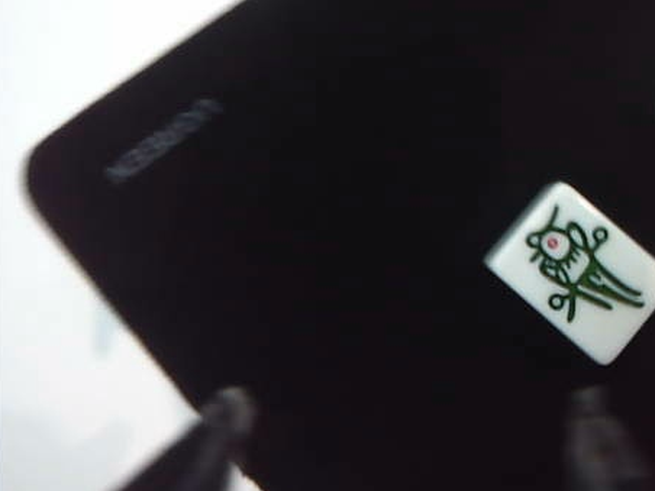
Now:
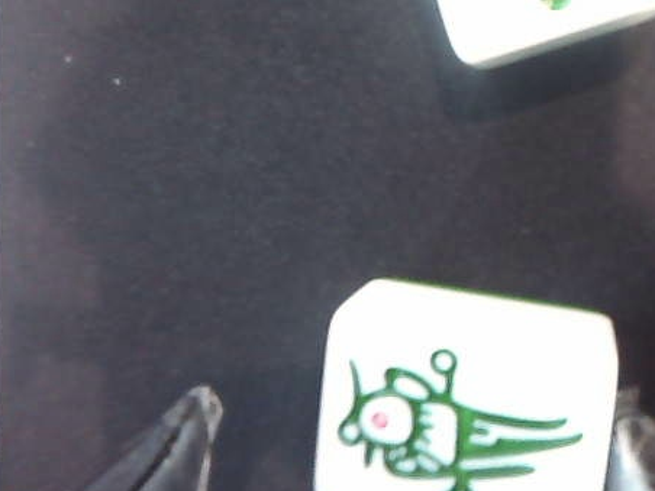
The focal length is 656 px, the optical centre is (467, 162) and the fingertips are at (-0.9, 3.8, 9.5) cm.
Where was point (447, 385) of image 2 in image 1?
[595, 246]
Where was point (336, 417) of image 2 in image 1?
[532, 229]
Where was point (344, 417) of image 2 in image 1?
[536, 231]
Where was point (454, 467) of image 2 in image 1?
[574, 285]
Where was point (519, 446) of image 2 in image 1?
[611, 294]
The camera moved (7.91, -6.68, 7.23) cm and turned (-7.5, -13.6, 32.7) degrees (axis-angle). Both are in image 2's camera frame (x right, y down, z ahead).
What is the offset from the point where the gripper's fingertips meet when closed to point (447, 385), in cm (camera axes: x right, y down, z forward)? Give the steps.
Match in image 1: (595, 246)
Lens distortion: small
With the camera's turn undone = (595, 246) rotated by (7.5, 13.6, -32.7) degrees = (763, 32)
Parallax in y = 32 - 385 = -353 px
Pixels from centre = 32 - 162 = -130 px
Depth = (focal length * move down - pixels from centre * move ahead) / parallax = (656 * (-6.68) - (-130) * 7.23) / (-353) = (-4382.08 - (-939.9)) / (-353) = -3442.18 / (-353) = 9.8 cm
Right of the camera = (x - centre x) * depth / focal length = (447 - 467) * 9.8 / 656 = -0.3 cm
Down from the camera = (y - centre y) * depth / focal length = (385 - 162) * 9.8 / 656 = 3.3 cm
Offset = (right, down, depth) - fingertips = (-0.3, 3.3, 9.8) - (-0.9, 3.8, 9.5) = (0.6, -0.5, 0.3) cm
Between the fingers? yes
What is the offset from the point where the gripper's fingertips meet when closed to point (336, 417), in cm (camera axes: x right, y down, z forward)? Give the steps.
Match in image 1: (532, 229)
Lens distortion: small
With the camera's turn undone = (532, 229) rotated by (7.5, 13.6, -32.7) degrees = (691, 55)
Parallax in y = 55 - 417 = -362 px
Pixels from centre = 55 - 162 = -107 px
Depth = (focal length * move down - pixels from centre * move ahead) / parallax = (656 * (-6.68) - (-107) * 7.23) / (-362) = (-4382.08 - (-773.61)) / (-362) = -3608.47 / (-362) = 10.0 cm
Right of the camera = (x - centre x) * depth / focal length = (336 - 467) * 10.0 / 656 = -2.0 cm
Down from the camera = (y - centre y) * depth / focal length = (417 - 162) * 10.0 / 656 = 3.9 cm
Offset = (right, down, depth) - fingertips = (-2.0, 3.9, 10.0) - (-0.9, 3.8, 9.5) = (-1.1, 0.1, 0.5) cm
Between the fingers? yes
